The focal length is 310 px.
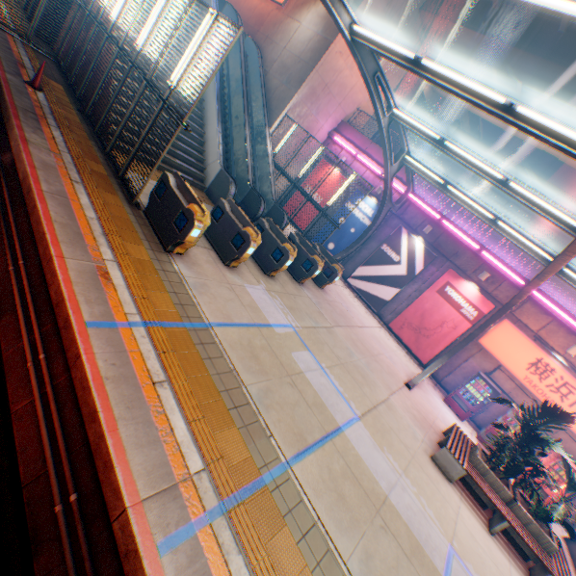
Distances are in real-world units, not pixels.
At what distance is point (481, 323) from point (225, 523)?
14.5 m

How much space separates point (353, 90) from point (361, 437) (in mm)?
19503

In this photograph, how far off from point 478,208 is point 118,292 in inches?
471

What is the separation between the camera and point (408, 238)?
54.2ft

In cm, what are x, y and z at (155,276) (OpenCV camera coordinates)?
(-278, -24, 655)

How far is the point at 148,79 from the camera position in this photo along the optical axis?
8.46 meters

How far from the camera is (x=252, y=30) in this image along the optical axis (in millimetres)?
19209

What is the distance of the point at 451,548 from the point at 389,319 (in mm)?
11213

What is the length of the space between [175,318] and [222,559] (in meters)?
3.75

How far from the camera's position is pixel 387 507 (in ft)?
19.8

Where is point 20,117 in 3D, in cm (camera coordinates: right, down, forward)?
(-661, -422, 768)

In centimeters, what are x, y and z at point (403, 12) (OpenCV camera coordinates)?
(640, -1531, 1653)

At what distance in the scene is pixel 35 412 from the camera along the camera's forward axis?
4.28 meters

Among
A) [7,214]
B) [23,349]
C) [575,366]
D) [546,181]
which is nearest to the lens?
[23,349]

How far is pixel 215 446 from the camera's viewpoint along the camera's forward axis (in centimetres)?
453

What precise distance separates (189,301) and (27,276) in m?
2.71

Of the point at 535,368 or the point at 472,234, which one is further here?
the point at 472,234

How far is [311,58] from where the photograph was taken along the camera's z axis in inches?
644

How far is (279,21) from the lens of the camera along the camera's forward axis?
17992mm

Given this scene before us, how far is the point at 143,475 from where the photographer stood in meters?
3.66

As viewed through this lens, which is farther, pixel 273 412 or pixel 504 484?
pixel 504 484

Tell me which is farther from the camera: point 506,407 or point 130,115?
point 506,407

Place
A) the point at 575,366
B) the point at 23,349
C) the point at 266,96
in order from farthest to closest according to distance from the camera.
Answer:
the point at 266,96 > the point at 575,366 > the point at 23,349
